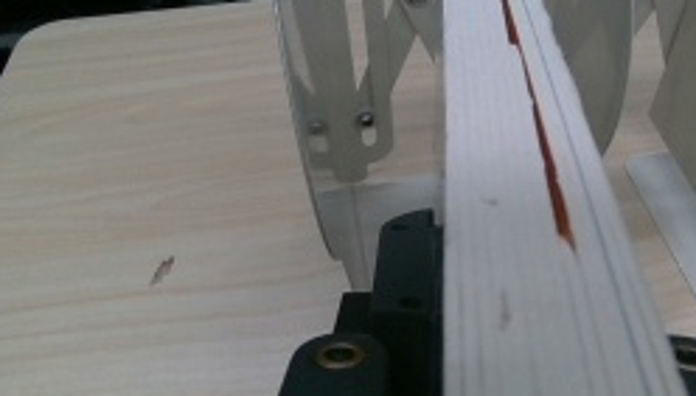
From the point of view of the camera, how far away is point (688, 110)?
0.804 feet

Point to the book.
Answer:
[506,178]

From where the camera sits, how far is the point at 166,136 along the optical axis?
1.101 ft

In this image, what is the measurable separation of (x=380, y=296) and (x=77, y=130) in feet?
0.97

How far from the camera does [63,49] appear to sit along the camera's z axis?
1.316 feet

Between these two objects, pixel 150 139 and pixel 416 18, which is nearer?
pixel 416 18

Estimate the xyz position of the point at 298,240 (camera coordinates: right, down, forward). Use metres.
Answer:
(-0.021, 0.019, 0.277)

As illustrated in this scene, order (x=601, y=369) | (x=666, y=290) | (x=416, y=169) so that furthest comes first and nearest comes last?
1. (x=416, y=169)
2. (x=666, y=290)
3. (x=601, y=369)

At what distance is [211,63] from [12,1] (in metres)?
1.17

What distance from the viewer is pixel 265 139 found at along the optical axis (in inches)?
12.85

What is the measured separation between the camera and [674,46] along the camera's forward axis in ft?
0.82

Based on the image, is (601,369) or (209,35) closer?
(601,369)

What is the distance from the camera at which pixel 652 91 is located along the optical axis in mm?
319

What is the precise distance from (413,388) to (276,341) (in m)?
0.17

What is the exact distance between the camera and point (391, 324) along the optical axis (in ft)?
0.29

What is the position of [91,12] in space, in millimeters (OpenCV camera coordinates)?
(-524, -381, 1361)

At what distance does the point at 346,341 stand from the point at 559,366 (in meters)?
0.03

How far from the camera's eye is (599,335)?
64 millimetres
